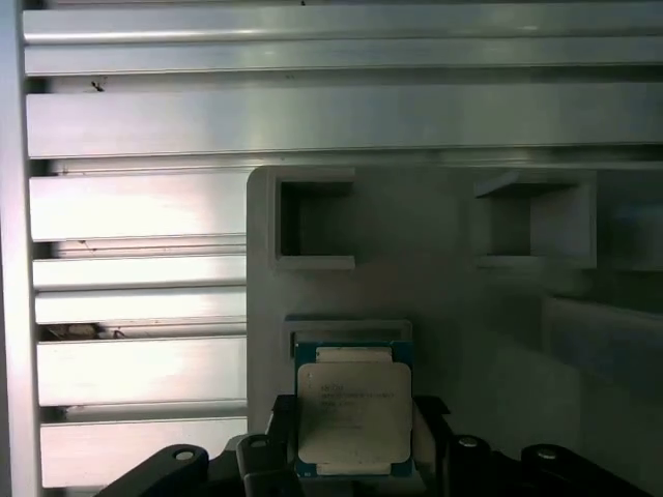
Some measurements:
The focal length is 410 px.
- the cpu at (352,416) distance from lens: 15.1 centimetres
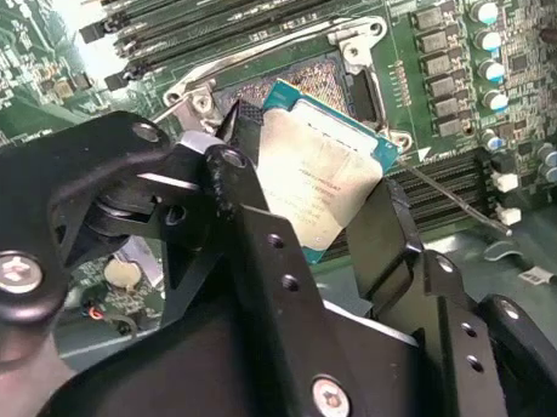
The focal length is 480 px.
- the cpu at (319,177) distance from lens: 14.5 centimetres
